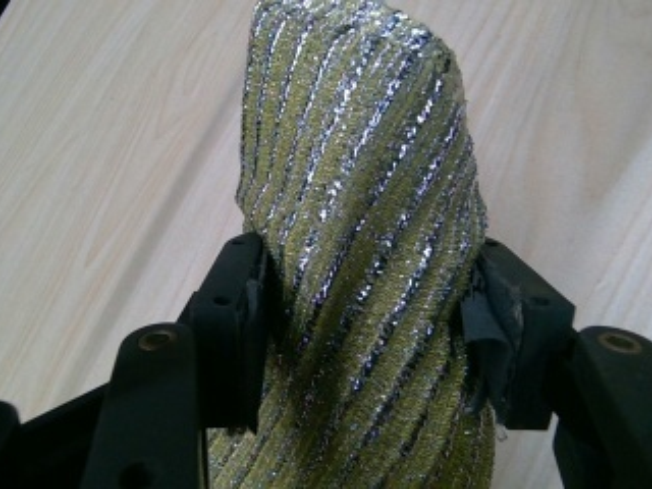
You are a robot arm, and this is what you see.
Which one's nearer, the spot at (441, 168) or the spot at (25, 102)? Tell me briefly.
Closer: the spot at (441, 168)
Estimate depth: the spot at (206, 106). Tell me briefly.
I'd say 218 mm.
Distance, the spot at (591, 153) to the cloth near (359, 204)? Tell me briefly.
Somewhere around 125 mm.
Can you tell me whether the spot at (76, 23) or the cloth near (359, 204) is closer to the camera? Tell me briefly.
It looks like the cloth near (359, 204) is nearer.
I need to know: is the spot at (80, 113) nearer the camera than the spot at (642, 121) is? Write 1 for yes and 0 for no.
0
please estimate depth for the spot at (591, 153)
Tell me briefly.
It's about 161 mm away.
Compute the norm of the vector from the spot at (206, 106) to the spot at (80, 113). Tell me briefly.
The distance is about 81 mm.
